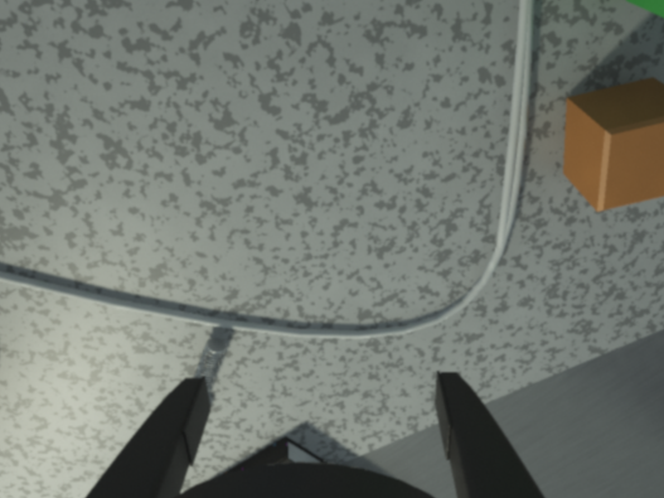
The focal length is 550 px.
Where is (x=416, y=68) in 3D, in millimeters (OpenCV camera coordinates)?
(31, -65, 200)

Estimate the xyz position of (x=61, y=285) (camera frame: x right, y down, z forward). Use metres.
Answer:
(-0.116, 0.016, 0.242)

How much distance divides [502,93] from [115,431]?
25.9cm

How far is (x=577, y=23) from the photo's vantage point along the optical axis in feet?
0.64

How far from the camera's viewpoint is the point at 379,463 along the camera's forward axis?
1.133 feet

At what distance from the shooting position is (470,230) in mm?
244

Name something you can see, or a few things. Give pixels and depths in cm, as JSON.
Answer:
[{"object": "block", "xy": [629, 143], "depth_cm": 18.6}]

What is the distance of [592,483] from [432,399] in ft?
0.57

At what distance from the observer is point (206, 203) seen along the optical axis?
0.737 feet

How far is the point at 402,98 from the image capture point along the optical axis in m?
0.21

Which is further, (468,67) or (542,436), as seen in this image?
(542,436)

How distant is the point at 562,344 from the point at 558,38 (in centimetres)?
16.7

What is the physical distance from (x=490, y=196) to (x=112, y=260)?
16.3 cm

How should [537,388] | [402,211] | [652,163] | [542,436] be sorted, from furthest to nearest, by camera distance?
1. [542,436]
2. [537,388]
3. [402,211]
4. [652,163]

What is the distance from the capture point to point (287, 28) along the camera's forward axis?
18.9 centimetres

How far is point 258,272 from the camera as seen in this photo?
247 millimetres

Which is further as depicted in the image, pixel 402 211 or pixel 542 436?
pixel 542 436

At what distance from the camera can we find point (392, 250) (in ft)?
0.81
